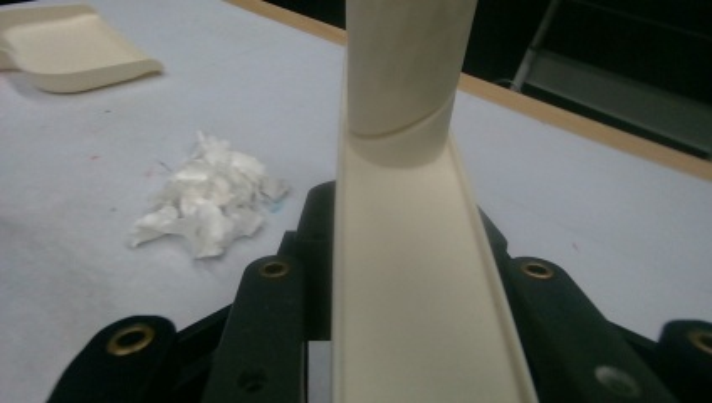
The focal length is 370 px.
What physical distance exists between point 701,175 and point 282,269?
47.5cm

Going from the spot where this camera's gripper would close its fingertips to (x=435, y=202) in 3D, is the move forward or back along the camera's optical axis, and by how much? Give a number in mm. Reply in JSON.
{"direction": "back", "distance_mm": 25}

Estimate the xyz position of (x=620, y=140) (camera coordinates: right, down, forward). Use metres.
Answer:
(0.301, -0.069, 0.411)

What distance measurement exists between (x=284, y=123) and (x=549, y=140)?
254 millimetres

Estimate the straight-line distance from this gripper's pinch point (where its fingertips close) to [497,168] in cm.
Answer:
22.9

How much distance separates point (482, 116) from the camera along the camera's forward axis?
0.372m

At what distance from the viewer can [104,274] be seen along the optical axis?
0.194 metres

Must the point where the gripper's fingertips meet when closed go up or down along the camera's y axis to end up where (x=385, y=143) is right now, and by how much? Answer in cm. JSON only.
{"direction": "up", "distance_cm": 2.2}

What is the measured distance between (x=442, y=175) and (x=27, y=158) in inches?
11.60

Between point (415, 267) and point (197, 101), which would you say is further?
point (197, 101)

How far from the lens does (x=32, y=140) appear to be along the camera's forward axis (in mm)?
265

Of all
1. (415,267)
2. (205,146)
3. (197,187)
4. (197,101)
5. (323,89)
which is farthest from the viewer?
(323,89)

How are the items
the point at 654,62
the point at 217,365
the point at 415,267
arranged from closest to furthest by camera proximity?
the point at 217,365 < the point at 415,267 < the point at 654,62

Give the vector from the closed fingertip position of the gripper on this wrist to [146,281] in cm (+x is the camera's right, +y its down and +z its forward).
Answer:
(-12.0, 3.6, 8.2)

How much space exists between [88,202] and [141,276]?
7.4 centimetres

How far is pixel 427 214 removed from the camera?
3.32 inches

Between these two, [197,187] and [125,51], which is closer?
[197,187]

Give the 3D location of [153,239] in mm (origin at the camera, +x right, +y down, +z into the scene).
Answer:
(-119, 22, 214)

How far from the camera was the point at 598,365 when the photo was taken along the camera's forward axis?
0.051m

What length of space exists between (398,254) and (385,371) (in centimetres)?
2.4

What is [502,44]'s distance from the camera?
5.051ft

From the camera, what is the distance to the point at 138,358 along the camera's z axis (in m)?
0.056

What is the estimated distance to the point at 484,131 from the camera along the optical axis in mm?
351

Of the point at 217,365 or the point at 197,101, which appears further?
the point at 197,101

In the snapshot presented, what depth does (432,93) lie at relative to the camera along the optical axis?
8.6 cm

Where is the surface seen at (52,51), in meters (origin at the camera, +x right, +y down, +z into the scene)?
(-0.303, -0.150, 0.363)

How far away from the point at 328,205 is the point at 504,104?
0.401m
